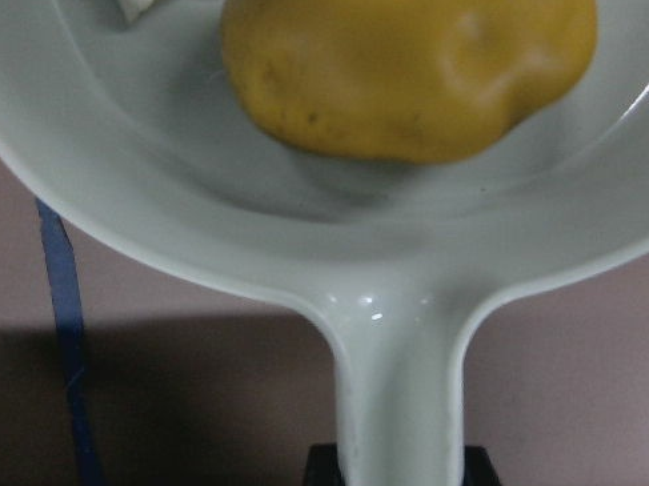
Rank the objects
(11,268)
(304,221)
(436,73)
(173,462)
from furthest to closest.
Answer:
1. (173,462)
2. (11,268)
3. (304,221)
4. (436,73)

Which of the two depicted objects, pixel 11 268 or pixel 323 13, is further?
pixel 11 268

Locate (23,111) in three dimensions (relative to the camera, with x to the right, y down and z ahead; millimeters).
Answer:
(-74, -32, 157)

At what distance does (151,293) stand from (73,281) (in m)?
0.028

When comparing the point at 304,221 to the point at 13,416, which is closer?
the point at 304,221

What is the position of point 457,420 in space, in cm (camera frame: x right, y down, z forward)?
(3.1, 4.1, 14.0)

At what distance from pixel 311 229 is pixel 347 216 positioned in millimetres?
15

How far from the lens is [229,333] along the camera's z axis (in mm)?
232

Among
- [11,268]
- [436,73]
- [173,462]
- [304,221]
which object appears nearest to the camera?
[436,73]

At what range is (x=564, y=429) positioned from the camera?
0.240 metres

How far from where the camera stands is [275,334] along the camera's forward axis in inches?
9.12

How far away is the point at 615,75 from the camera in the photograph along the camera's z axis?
0.191 meters

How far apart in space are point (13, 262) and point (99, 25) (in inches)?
3.59

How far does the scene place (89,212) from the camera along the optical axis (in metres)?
0.145

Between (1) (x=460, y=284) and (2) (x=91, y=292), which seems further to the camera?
(2) (x=91, y=292)

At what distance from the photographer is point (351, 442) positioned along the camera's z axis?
0.143 m

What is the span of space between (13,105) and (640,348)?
0.223 metres

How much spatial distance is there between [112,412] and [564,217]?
0.589 ft

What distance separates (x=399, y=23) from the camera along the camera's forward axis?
13.6cm

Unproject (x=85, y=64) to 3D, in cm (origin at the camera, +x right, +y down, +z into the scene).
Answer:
(-7.1, -5.3, 18.9)

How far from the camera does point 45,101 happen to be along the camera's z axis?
0.548 feet

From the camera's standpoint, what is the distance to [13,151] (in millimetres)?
144

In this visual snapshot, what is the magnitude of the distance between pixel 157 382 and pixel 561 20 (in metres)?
0.185
